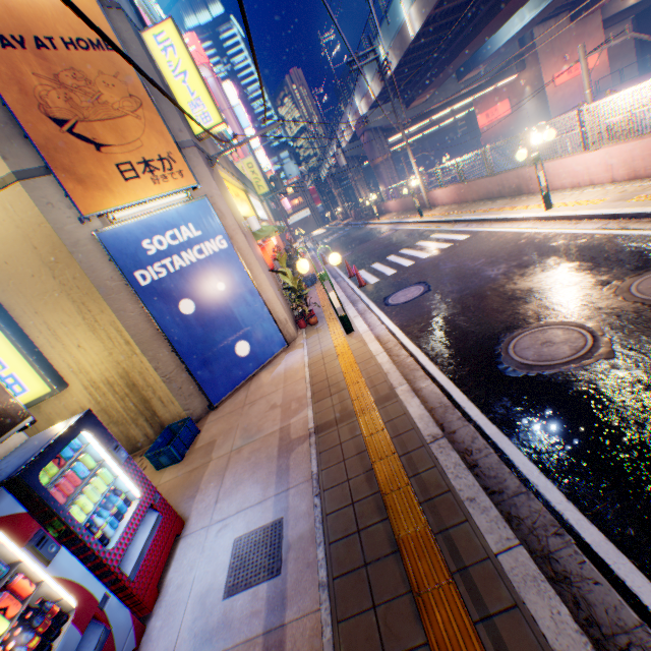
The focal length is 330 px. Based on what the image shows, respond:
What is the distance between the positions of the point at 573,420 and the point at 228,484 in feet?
15.1

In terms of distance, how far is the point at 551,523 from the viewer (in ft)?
9.09

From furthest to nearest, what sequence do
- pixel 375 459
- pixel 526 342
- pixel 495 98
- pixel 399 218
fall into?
pixel 495 98, pixel 399 218, pixel 526 342, pixel 375 459

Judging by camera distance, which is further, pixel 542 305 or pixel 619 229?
pixel 619 229

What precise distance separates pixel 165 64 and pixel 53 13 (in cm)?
241

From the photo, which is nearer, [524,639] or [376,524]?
[524,639]

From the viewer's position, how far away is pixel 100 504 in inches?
152

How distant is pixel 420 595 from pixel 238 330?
6693 millimetres

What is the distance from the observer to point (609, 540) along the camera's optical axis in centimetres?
251

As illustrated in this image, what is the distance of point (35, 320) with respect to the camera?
6469 mm

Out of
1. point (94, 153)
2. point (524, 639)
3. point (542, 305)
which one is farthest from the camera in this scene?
point (94, 153)

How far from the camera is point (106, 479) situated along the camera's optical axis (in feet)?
12.6

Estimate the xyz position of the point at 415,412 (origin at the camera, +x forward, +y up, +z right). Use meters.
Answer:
(4.47, -1.20, 1.24)

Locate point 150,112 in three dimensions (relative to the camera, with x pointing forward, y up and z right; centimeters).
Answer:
(724, 474, -390)

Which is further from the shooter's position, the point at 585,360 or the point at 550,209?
the point at 550,209

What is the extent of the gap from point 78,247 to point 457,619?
7791 millimetres

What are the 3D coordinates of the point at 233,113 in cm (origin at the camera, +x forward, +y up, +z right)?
(5069, 3303, -1434)

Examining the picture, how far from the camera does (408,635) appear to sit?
2369mm

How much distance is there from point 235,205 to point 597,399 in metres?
9.64

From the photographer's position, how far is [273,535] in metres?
3.71

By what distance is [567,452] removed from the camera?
3.27 m

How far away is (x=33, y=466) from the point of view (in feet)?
9.93

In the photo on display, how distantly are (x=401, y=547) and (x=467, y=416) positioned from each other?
1964 millimetres
